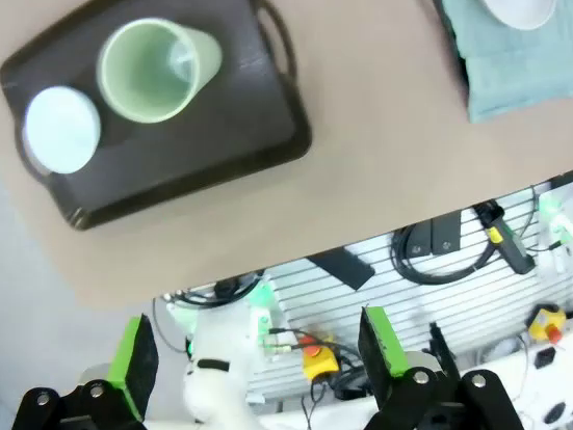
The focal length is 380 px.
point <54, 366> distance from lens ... 2.058 meters
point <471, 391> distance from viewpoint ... 0.089 meters
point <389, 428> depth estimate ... 0.080 meters
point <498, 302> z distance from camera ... 0.780 meters
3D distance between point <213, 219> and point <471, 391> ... 0.472 meters
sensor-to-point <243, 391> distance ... 0.605 meters
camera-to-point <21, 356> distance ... 2.064 meters
